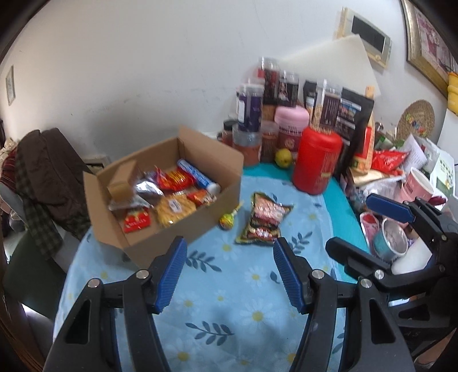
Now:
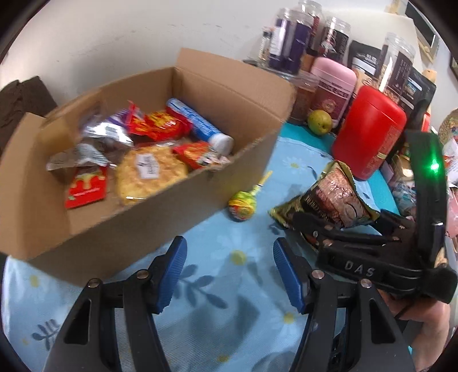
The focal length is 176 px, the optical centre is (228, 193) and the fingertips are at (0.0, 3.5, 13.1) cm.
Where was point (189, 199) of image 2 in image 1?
[198, 219]
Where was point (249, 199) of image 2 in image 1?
[229, 217]
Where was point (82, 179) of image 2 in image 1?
[132, 215]
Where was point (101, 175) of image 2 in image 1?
[145, 212]
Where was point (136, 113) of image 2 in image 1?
[161, 174]
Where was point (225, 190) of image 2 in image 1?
[216, 214]
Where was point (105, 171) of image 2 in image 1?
[147, 210]
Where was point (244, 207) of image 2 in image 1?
[227, 222]
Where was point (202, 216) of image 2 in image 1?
[205, 229]
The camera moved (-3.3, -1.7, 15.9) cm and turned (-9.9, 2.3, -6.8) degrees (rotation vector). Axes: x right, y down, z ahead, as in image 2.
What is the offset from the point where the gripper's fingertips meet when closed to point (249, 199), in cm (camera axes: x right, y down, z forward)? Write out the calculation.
Same point in image 1: (229, 217)
Lens distortion: small
Corrected for the turn = (229, 217) rotated by (9.9, -2.3, 6.8) degrees = (221, 186)
Parallax in x = 221 - 249 = -28 px
Pixels from centre = 221 - 228 = -7 px
Depth = (focal length * move right - pixels from centre * move ahead) / parallax = (176 * (-3.3) - (-7) * 15.9) / (-28) = (-580.8 - (-111.3)) / (-28) = -469.5 / (-28) = 16.8 cm
Right of the camera = (x - centre x) * depth / focal length = (249 - 228) * 16.8 / 176 = 2.0 cm
Down from the camera = (y - centre y) * depth / focal length = (199 - 193) * 16.8 / 176 = 0.6 cm
From the fingertips = (right, down, depth) - fingertips = (2.0, 0.6, 16.8) - (0.0, 3.5, 13.1) = (2.0, -2.9, 3.7) cm
Is that point where the fingertips would close? no
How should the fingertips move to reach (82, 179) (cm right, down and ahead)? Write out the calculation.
Same point in image 1: (132, 215)
Lens distortion: too large to triangulate
Depth by eye ≈ 16.3 cm
Right of the camera ≈ -18.3 cm
Down from the camera ≈ -1.8 cm
From the fingertips = (right, down, depth) - fingertips = (-18.3, -1.8, 16.3) - (0.0, 3.5, 13.1) = (-18.3, -5.3, 3.2) cm
Is that point where the fingertips would close? no
